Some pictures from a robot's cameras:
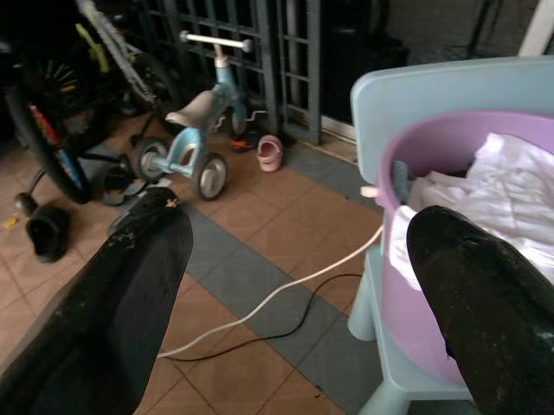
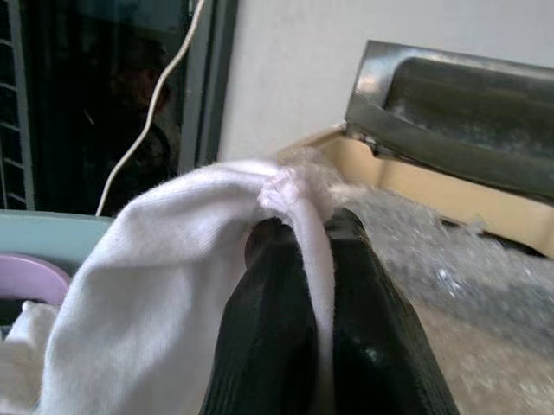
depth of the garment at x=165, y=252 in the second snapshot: 8.4 cm
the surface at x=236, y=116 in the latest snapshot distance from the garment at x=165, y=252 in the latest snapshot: 78.9 cm
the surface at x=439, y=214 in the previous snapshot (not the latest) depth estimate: 8.9 cm
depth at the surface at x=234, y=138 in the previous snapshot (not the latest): 145.5 cm
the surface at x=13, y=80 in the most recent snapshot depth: 111.4 cm
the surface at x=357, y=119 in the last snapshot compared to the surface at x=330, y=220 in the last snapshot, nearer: the surface at x=330, y=220 in the last snapshot
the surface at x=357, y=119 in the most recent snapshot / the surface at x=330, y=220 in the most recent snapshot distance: 55.9 cm
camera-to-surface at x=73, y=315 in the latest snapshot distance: 8.5 cm
